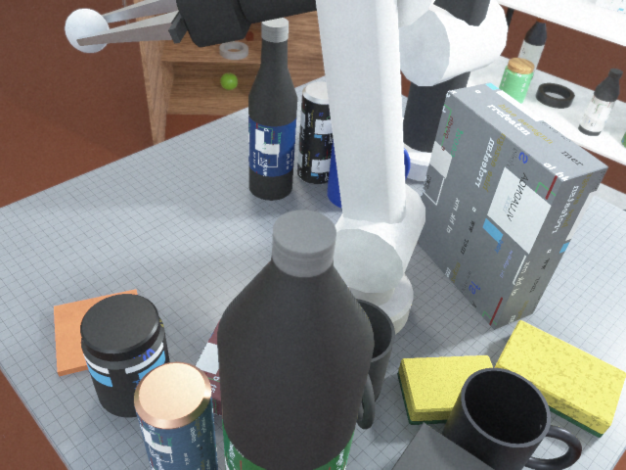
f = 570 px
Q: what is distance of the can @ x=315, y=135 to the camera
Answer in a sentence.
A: The can @ x=315, y=135 sits about 743 mm away.
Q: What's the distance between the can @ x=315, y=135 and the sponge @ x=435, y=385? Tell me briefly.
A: Looks like 354 mm.
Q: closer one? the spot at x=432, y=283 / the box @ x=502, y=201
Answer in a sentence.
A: The closer one is the box @ x=502, y=201.
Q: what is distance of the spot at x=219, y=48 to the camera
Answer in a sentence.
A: I'd say 2302 mm.
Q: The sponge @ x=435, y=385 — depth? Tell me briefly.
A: Roughly 547 mm.
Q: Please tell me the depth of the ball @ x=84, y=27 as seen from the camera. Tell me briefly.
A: 533 mm from the camera.
